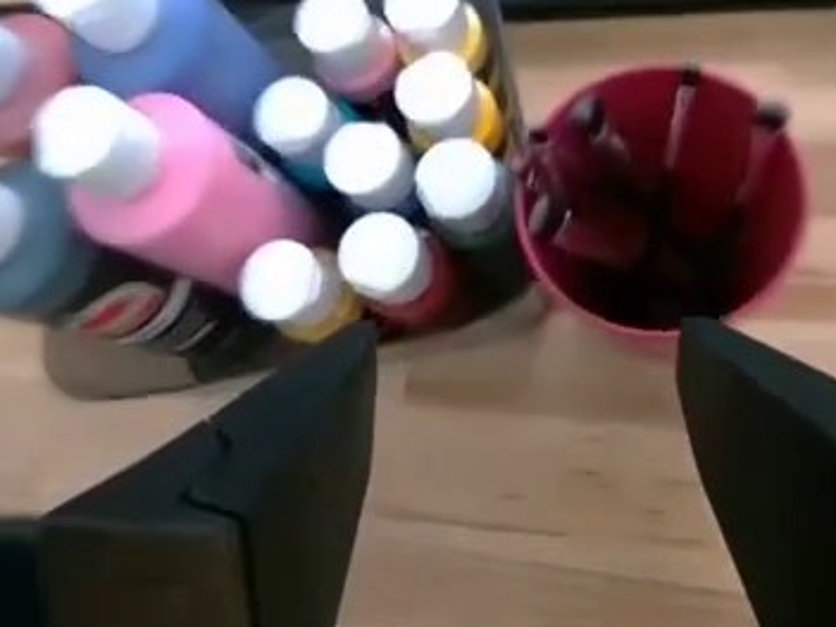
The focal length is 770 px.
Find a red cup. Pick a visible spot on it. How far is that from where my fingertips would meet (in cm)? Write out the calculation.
Where the fingertips would meet: at (543, 345), depth: about 10.9 cm
Red cup: at (675, 218), depth: about 25.8 cm
Ahead = object depth - fingertip depth = 25.8 - 10.9 = 14.9 cm
Right of the fingertips: about 5.8 cm
Down from the fingertips: about -1.7 cm
Straight-line distance = sqrt(ahead^2 + right^2 + down^2) = sqrt(14.9^2 + 5.8^2 + (-1.7)^2) = 16.1 cm
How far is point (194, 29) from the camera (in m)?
0.25
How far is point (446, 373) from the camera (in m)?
0.34
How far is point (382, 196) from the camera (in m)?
0.26
